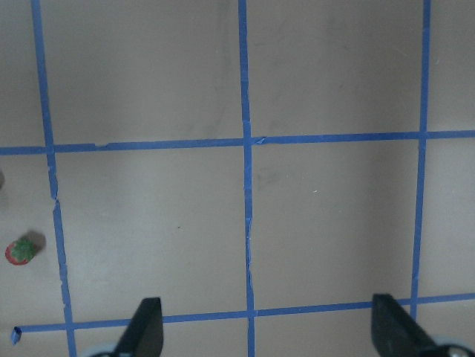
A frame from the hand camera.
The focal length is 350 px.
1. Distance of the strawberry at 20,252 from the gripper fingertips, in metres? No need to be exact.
It measures 0.37 m.
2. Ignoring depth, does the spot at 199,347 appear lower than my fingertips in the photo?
Yes.
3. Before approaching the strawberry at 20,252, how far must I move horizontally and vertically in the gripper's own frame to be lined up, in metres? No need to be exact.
Move 0.27 m to the left and 0.05 m down.
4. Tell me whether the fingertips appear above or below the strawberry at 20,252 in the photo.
The fingertips appear below the strawberry at 20,252 in the photo.
